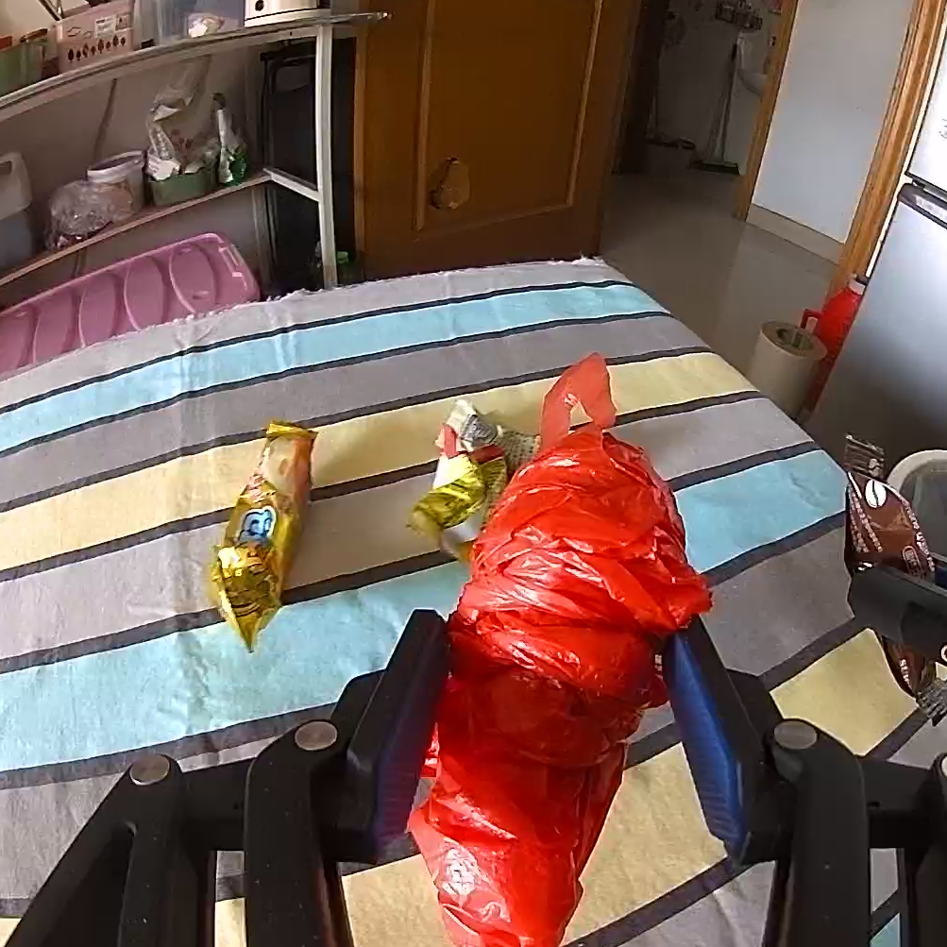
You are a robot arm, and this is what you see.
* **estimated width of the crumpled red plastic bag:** 43 millimeters
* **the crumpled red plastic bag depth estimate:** 99 millimeters
